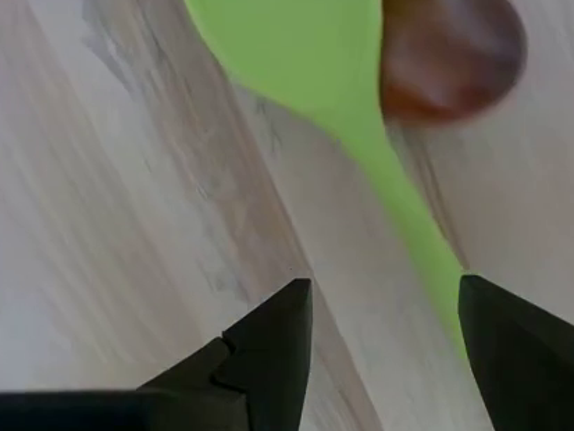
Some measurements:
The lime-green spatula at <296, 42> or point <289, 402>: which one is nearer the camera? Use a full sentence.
In the depth comparison of the lime-green spatula at <296, 42> and point <289, 402>, the closer one is point <289, 402>.
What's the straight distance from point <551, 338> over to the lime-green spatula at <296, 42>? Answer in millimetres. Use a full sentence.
The vector from point <551, 338> to the lime-green spatula at <296, 42> has a length of 85 millimetres.
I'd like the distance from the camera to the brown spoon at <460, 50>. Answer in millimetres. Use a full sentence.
Seen from the camera, the brown spoon at <460, 50> lies at a depth of 112 millimetres.
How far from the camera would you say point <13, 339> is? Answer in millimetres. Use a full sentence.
The image puts point <13, 339> at a depth of 183 millimetres.
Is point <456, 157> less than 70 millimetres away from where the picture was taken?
no
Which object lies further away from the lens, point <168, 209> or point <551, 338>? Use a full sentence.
As for point <168, 209> and point <551, 338>, the farther away is point <168, 209>.
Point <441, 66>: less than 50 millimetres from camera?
no
